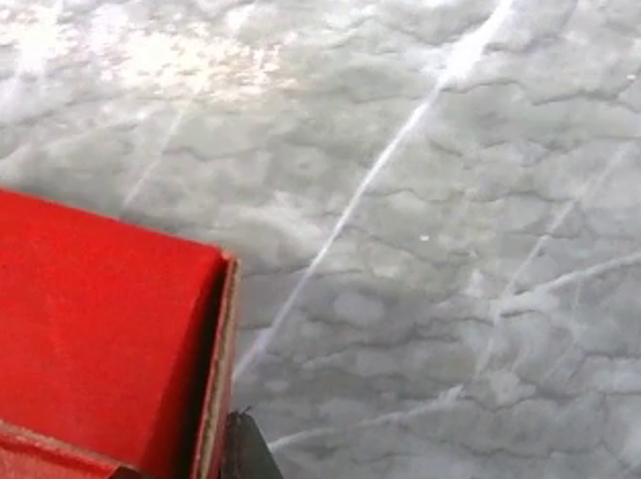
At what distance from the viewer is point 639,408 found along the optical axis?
0.526 ft

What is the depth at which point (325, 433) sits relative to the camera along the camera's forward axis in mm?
167

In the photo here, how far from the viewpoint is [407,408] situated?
16.5cm

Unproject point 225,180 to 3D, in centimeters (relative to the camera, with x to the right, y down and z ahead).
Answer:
(-2.0, -1.2, 16.6)

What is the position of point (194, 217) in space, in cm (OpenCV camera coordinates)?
(-2.6, -0.5, 16.7)

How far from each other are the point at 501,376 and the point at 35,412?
0.11 metres

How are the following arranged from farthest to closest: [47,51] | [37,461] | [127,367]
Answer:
[47,51] > [37,461] > [127,367]

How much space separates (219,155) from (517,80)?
0.194 feet

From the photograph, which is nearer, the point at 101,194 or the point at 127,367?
the point at 127,367

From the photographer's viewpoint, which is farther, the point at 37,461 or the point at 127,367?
the point at 37,461

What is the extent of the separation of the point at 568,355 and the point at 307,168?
2.49 inches

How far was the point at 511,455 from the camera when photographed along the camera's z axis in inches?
6.43

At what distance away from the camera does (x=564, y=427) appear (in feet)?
0.53

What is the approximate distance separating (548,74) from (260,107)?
55mm

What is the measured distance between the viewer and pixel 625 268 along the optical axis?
0.16 metres

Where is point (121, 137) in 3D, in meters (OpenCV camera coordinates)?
(-0.042, -0.021, 0.168)

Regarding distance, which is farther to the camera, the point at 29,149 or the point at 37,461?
the point at 29,149

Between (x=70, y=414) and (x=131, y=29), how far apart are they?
11.1 cm

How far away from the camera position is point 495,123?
0.16 metres

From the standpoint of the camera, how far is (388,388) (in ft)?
0.54

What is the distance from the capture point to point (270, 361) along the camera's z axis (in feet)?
0.55

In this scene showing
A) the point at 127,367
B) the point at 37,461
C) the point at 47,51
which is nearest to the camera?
the point at 127,367
